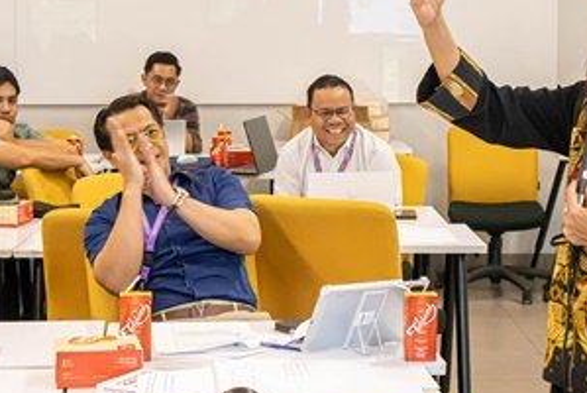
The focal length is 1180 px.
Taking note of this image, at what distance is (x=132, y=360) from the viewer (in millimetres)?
2556

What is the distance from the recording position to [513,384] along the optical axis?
5.05 metres

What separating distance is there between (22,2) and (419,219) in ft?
11.6

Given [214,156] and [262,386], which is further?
[214,156]

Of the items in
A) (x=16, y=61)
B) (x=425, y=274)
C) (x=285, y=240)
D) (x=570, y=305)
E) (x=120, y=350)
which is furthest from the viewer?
(x=16, y=61)

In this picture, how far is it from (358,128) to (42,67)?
2.69 m

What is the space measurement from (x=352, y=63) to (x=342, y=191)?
122 inches

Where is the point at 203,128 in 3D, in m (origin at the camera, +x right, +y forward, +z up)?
(-0.56, 7.27, 0.42)

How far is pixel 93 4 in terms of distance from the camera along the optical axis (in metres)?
7.14

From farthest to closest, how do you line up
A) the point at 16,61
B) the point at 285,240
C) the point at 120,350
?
the point at 16,61 → the point at 285,240 → the point at 120,350

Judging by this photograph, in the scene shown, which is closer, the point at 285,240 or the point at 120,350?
the point at 120,350

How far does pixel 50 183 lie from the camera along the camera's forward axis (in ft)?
17.7

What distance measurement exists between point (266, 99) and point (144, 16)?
90 cm

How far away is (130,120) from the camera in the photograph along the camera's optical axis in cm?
344

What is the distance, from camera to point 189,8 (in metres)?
7.16

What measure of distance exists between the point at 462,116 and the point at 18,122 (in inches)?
199

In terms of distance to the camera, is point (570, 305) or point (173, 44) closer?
point (570, 305)

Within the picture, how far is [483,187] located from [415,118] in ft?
2.46

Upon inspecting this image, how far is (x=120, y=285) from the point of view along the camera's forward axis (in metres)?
3.31

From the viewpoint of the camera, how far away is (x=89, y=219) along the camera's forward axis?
11.4 feet

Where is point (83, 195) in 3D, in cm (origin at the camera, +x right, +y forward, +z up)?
(-80, 445, 0)

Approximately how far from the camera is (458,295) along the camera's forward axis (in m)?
4.13

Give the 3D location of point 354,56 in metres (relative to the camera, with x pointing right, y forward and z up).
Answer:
(0.37, 7.22, 0.86)
